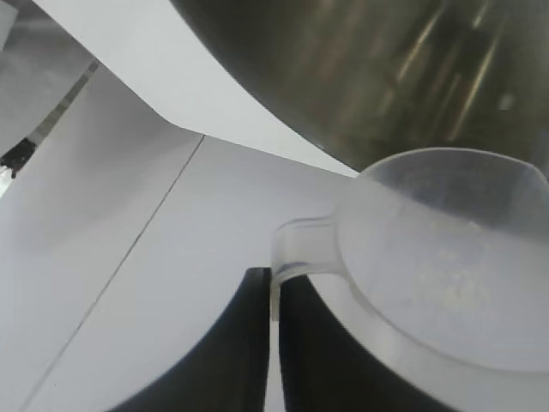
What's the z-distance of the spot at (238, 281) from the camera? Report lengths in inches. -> Looks like 21.3 in.
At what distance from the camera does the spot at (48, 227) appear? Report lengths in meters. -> That's 0.764 m.
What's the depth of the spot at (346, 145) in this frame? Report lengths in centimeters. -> That's 19.2 cm.
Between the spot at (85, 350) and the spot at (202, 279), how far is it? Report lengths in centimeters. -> They're about 20.6 cm apart.
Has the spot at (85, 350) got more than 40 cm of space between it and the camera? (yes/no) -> yes
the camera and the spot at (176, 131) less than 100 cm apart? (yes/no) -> yes
